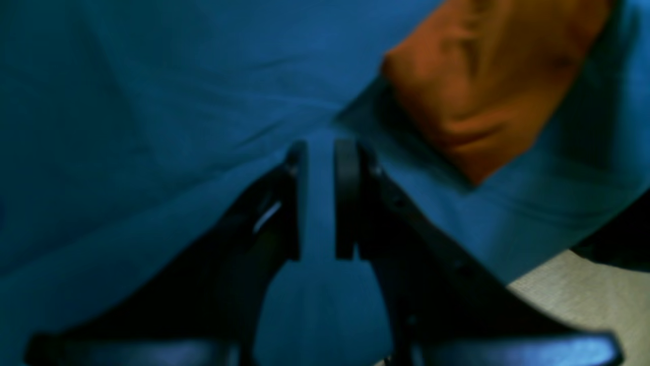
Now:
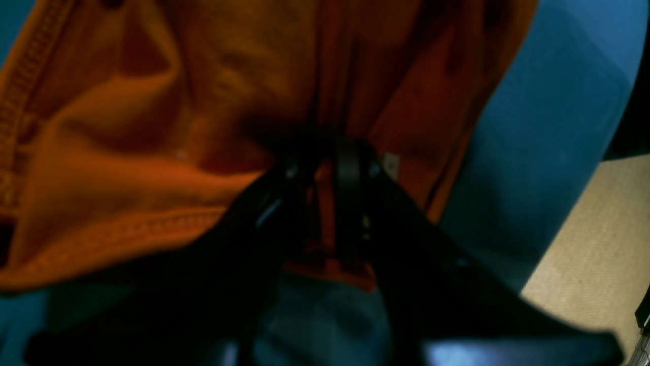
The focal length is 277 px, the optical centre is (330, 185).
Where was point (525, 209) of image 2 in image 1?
[569, 195]
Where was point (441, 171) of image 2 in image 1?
[524, 145]
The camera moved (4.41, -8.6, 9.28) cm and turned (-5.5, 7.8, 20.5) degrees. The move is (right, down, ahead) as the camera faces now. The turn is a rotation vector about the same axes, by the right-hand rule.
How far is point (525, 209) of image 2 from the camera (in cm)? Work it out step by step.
Match in image 1: (569, 195)
Lens distortion: small
Corrected for the turn = (569, 195) rotated by (5.5, -7.8, -20.5) degrees = (498, 98)
Parallax in y = 98 − 209 = -111 px
Pixels from centre = 98 − 185 = -87 px
Depth = (focal length × move down − pixels from centre × move ahead) / parallax = (277 × (-8.6) − (-87) × 9.28) / (-111) = (-2382.2 − (-807.36)) / (-111) = -1574.84 / (-111) = 14.2 cm
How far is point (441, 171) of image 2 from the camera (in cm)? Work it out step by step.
Match in image 1: (524, 145)
Lens distortion: small
Corrected for the turn = (524, 145) rotated by (5.5, -7.8, -20.5) degrees = (449, 66)
Parallax in y = 66 − 171 = -105 px
Pixels from centre = 66 − 185 = -119 px
Depth = (focal length × move down − pixels from centre × move ahead) / parallax = (277 × (-8.6) − (-119) × 9.28) / (-105) = (-2382.2 − (-1104.32)) / (-105) = -1277.88 / (-105) = 12.2 cm
